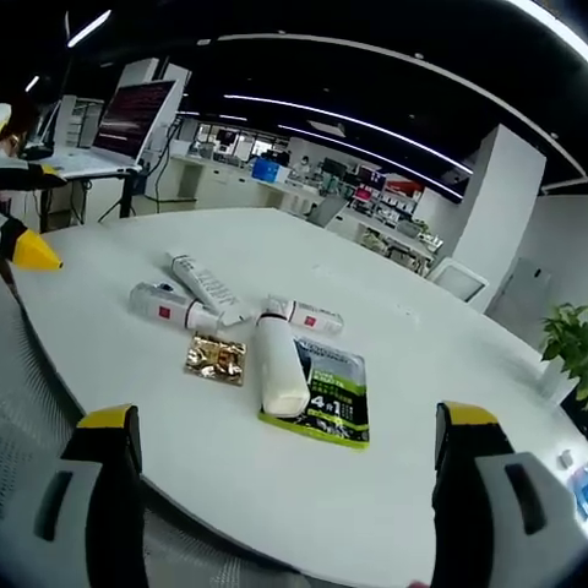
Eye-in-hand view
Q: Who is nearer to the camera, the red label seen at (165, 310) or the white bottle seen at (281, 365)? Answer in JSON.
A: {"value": "white bottle"}
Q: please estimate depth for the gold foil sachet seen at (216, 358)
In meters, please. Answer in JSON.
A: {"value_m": 0.272}
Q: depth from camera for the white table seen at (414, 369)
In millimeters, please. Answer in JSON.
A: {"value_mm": 385}
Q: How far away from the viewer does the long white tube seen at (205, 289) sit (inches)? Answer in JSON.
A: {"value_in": 14.0}
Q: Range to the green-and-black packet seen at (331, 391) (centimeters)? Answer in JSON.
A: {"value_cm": 27.8}
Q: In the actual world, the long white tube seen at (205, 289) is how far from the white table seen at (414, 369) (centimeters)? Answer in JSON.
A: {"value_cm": 35.7}
